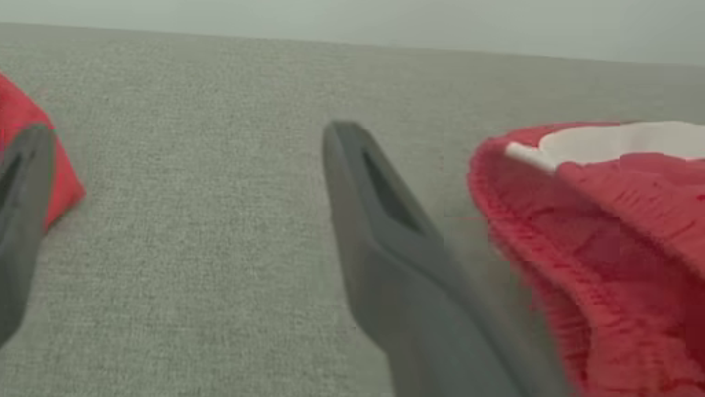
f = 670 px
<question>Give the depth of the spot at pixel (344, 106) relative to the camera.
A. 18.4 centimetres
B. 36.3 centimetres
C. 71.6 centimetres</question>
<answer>B.</answer>
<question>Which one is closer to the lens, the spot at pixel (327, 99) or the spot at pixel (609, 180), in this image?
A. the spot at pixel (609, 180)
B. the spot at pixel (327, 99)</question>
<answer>A.</answer>
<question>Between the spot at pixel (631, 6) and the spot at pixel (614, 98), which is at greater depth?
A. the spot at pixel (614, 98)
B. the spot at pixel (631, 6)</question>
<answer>B.</answer>
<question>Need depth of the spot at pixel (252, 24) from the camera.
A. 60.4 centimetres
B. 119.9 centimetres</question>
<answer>A.</answer>
